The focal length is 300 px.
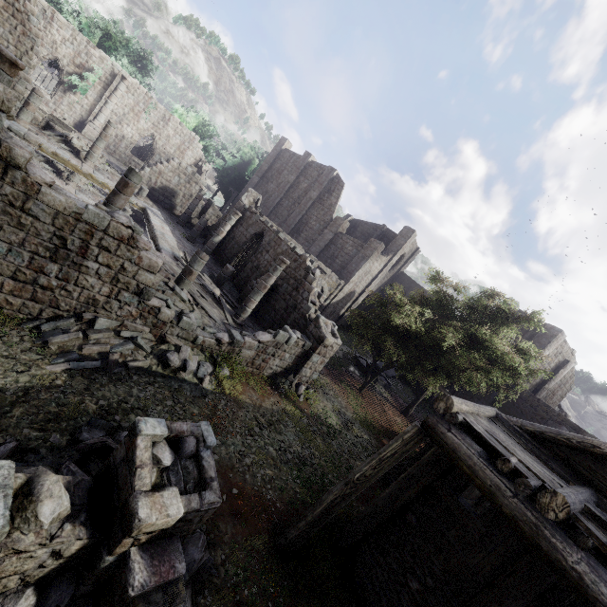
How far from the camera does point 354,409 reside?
58.0 feet

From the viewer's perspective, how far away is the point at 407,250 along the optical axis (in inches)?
1423

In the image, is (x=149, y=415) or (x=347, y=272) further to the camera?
(x=347, y=272)

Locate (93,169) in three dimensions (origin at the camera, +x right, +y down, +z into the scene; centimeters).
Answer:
(-1396, -892, 2017)

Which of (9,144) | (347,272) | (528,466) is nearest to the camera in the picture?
(528,466)

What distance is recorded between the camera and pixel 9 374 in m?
6.45

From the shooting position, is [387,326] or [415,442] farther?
[387,326]

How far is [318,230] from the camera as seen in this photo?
111ft

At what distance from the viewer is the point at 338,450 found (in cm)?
1271

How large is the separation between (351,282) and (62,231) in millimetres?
25891

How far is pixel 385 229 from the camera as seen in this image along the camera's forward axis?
40.4 m

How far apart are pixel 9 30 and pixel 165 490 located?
1056 inches

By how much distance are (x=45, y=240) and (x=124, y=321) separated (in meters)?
2.93

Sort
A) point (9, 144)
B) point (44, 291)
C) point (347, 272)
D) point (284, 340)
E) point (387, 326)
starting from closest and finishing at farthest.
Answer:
point (9, 144) < point (44, 291) < point (284, 340) < point (387, 326) < point (347, 272)

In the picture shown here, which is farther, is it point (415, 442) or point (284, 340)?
point (284, 340)

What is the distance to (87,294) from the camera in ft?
27.4

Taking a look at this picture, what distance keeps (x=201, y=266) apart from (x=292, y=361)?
234 inches

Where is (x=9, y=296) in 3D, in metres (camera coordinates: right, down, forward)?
(-7.21, -0.17, 7.43)

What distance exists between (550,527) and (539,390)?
1261 inches

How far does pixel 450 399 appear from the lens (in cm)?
645

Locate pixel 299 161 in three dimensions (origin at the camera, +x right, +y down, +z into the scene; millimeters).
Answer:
(-517, -17184, 36781)

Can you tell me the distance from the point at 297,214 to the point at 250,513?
1251 inches

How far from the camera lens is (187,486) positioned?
464 centimetres
